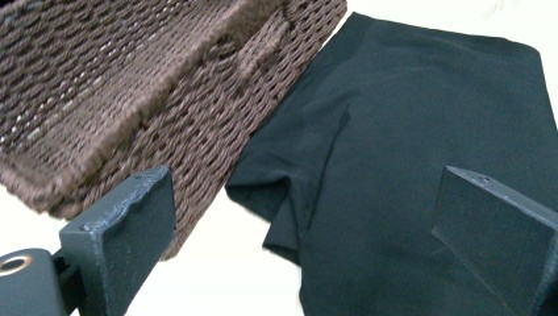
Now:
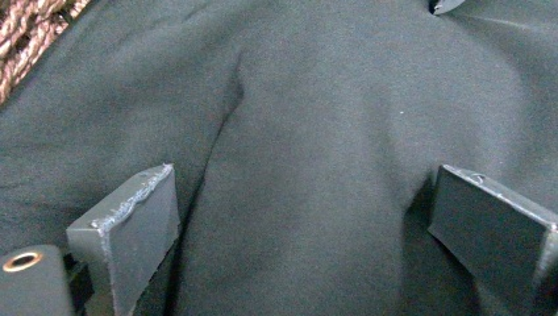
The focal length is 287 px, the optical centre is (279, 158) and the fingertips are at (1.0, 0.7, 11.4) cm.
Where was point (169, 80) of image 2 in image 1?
[321, 114]
